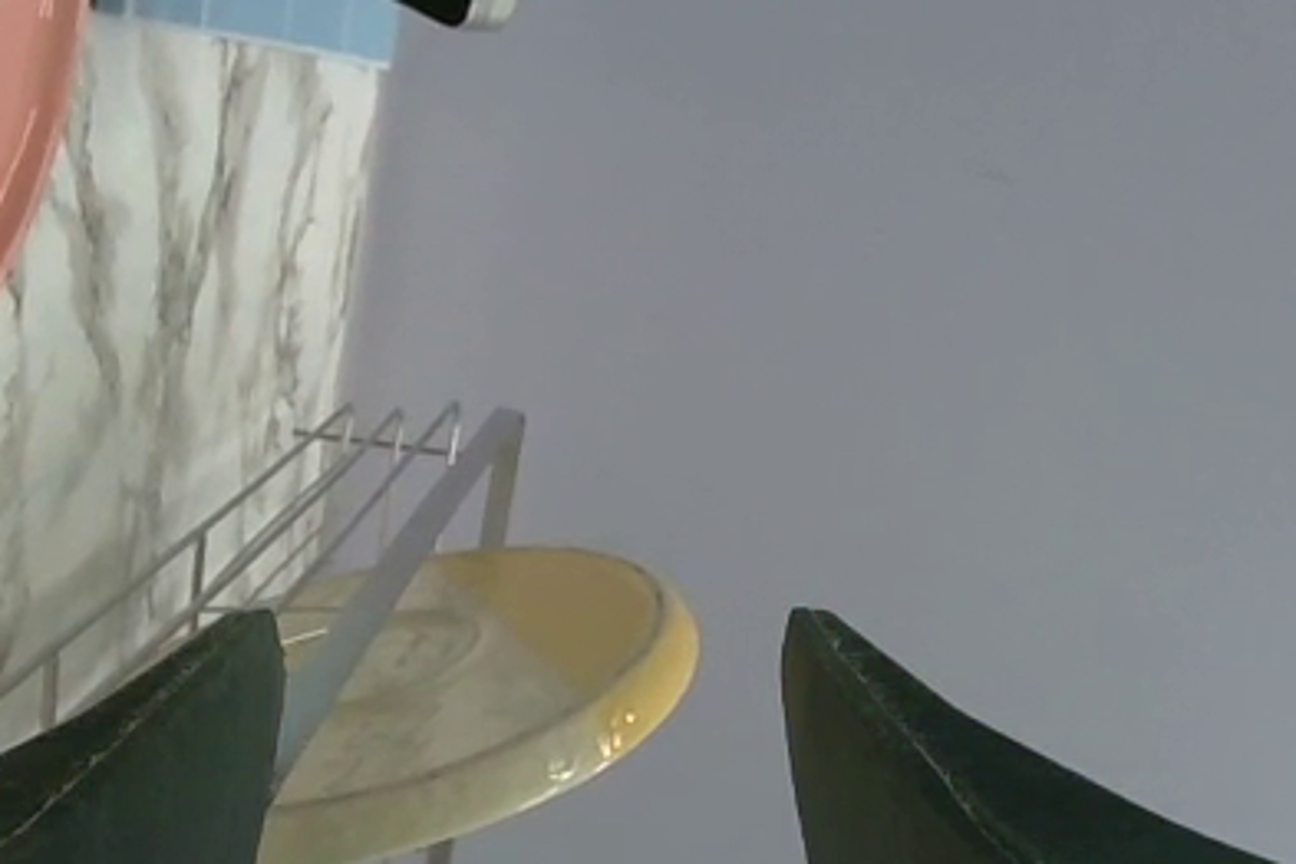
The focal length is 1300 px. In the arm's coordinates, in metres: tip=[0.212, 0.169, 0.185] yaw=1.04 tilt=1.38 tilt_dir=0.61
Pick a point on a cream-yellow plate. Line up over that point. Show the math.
Cream-yellow plate: at (522, 667)
Spot straight below the gripper: left of the image
Gap right in the image ≈ 0.023 m
Gap up in the image ≈ -0.243 m
Image right, in the arm's axes = (cos(yaw), sin(yaw)) = (cos(1.04), sin(1.04)) = (0.506, 0.862)
Image up, in the arm's axes = (-sin(yaw), cos(yaw)) = (-0.862, 0.506)
Move = gap right × image right + gap up × image up = 0.023 × (0.506, 0.862) + (-0.243) × (-0.862, 0.506) = (0.221, -0.103) m
Target = tip + move = (0.212, 0.169) + (0.221, -0.103) = (0.433, 0.066) m
Distance to move = √(0.221² + (-0.103)²) = 0.244 m
Lined up before moving (within 0.02 m)? 0.244 ≥ 0.02, so no
